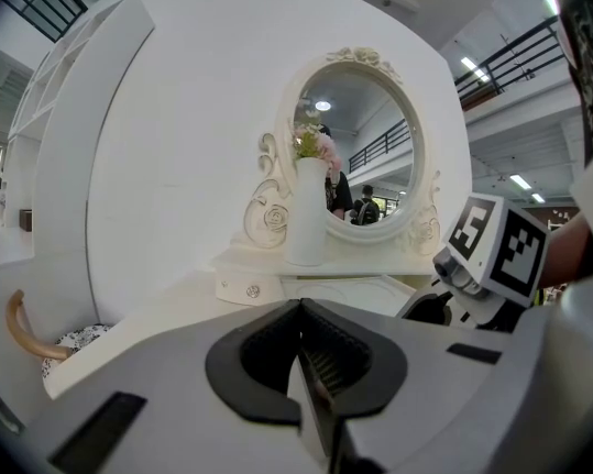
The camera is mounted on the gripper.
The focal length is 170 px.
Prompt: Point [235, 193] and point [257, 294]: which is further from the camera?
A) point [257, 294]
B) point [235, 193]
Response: B

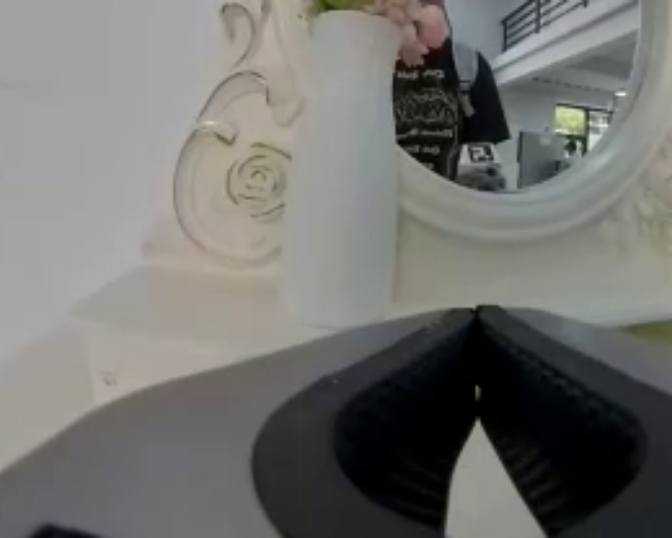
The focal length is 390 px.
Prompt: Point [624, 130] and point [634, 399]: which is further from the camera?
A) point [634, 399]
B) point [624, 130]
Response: B

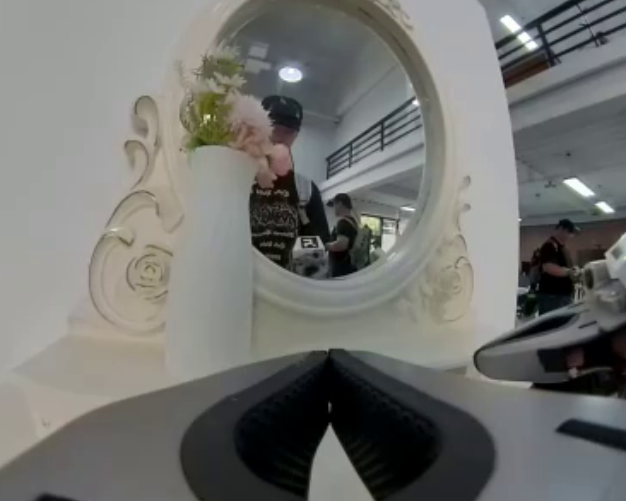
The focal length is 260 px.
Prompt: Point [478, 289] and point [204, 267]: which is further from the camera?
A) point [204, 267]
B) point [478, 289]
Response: B

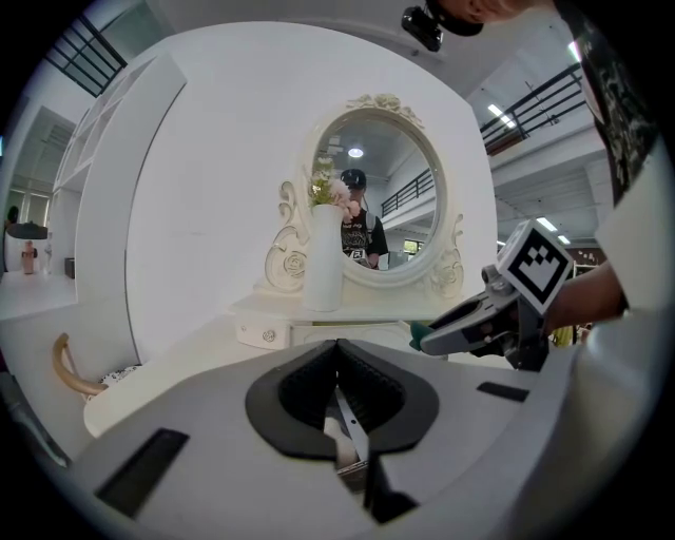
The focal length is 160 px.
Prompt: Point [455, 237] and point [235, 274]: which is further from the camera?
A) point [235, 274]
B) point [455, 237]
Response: B

